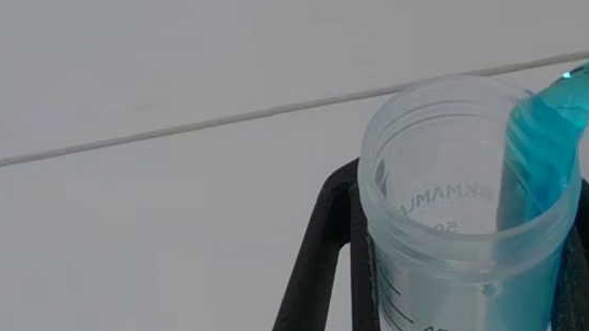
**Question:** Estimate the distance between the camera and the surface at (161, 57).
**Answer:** 44.7 cm

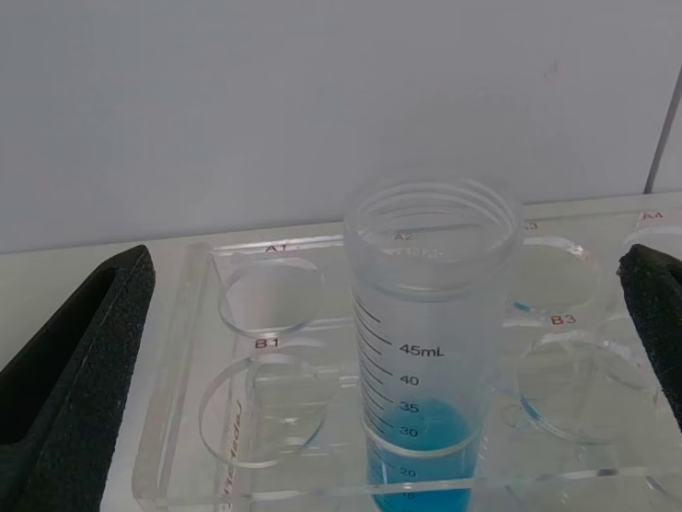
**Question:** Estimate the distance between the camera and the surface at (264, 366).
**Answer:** 25.0 cm

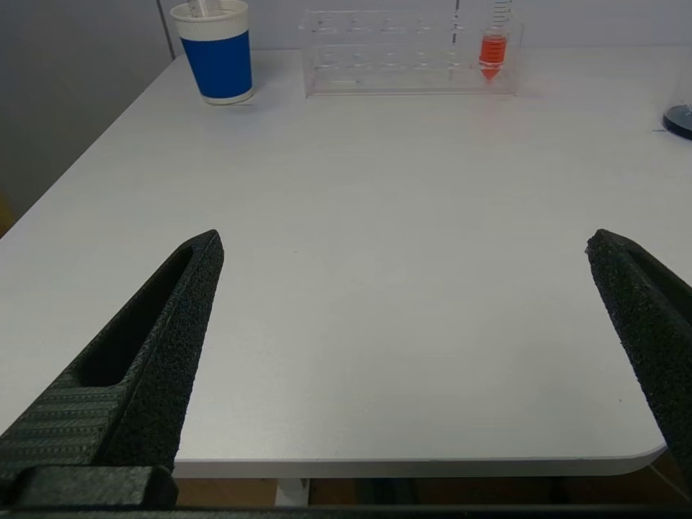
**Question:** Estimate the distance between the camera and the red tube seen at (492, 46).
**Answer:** 49.3 cm

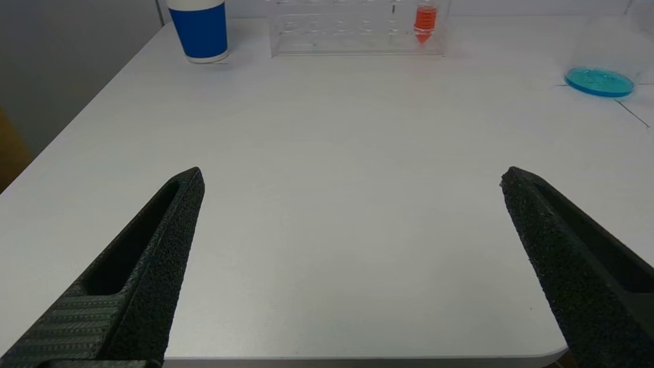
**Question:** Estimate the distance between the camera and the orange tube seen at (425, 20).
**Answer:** 50.8 cm

